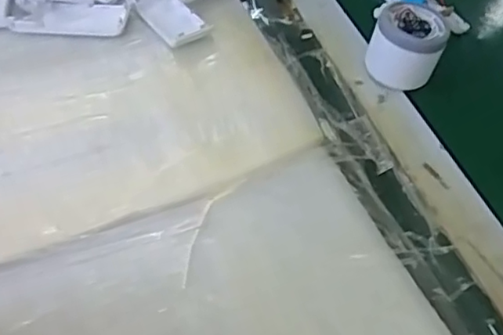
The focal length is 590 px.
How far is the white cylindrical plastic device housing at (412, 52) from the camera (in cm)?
50.0
